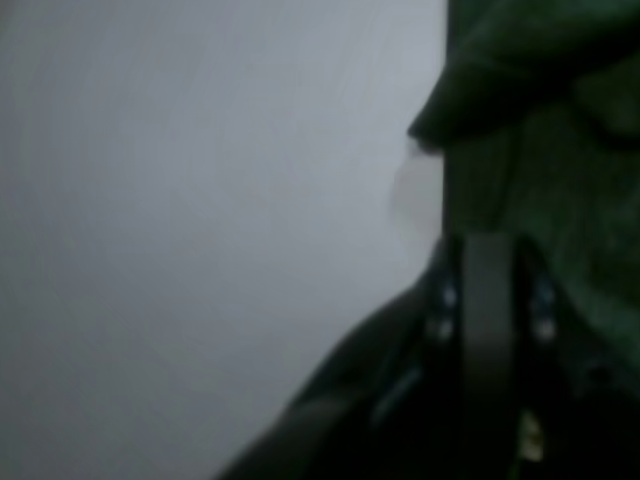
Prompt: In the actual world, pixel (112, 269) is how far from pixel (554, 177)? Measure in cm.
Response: 14.2

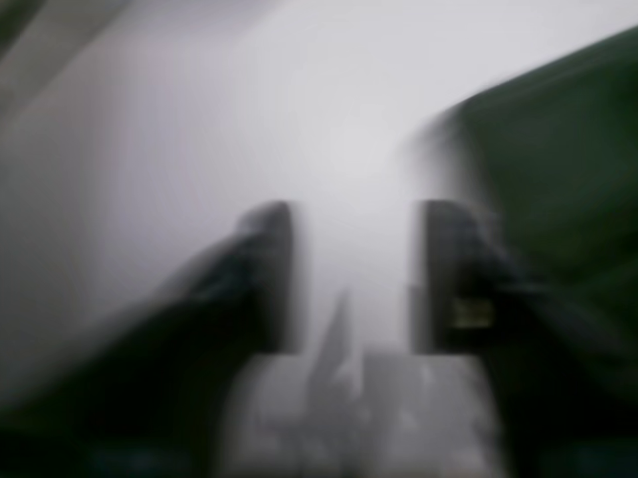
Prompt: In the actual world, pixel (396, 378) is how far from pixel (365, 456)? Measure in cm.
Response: 6.0

